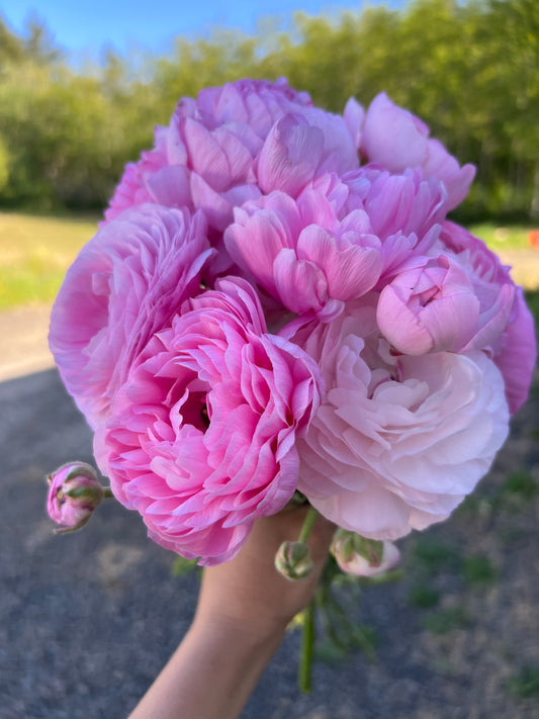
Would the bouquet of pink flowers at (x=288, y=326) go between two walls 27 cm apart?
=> yep
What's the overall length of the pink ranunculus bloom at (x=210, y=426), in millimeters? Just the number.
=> 98
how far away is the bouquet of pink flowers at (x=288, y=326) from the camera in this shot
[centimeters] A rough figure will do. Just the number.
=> 35
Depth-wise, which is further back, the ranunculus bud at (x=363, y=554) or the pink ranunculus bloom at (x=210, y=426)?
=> ranunculus bud
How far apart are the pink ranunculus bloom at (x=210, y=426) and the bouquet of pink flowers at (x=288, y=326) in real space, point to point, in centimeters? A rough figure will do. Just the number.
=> 5
